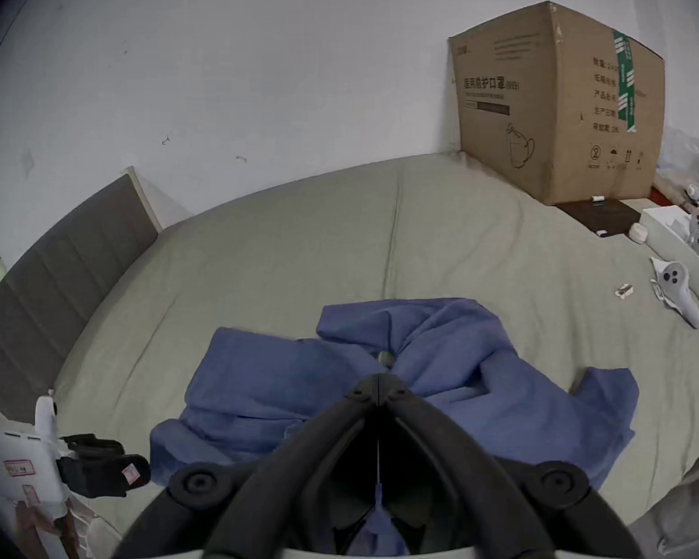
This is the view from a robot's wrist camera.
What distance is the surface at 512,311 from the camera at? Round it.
Looks like 30 centimeters.

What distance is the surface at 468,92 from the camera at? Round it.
Looks like 71 centimeters.

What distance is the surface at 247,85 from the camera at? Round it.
Looks like 78 centimeters.

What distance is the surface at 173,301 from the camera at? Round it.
Looks like 53 centimeters.

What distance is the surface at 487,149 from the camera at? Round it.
Looks like 73 centimeters.

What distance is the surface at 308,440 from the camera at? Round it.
Looks like 7 centimeters.

